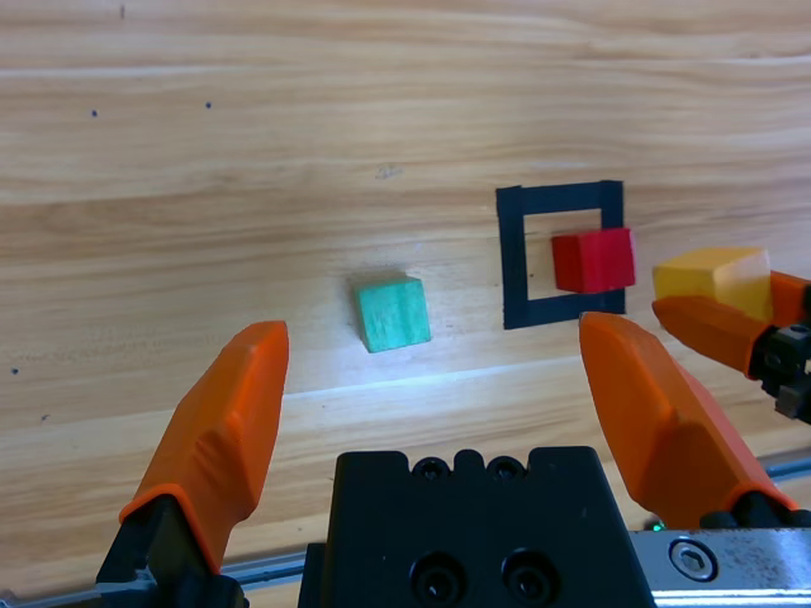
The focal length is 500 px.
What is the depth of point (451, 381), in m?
0.368
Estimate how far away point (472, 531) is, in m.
0.068
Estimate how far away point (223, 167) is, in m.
0.321
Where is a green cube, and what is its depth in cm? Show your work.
Pixel: (392, 316)
Opposite edges: (387, 282), (399, 347)
Size in the image = sqrt((399 - 387)**2 + (347 - 282)**2) = 66 px
Actual size ~ 4.1 cm
Distance = focal length * actual size / size in the image = 500 * 4.1 / 66 = 31.1 cm
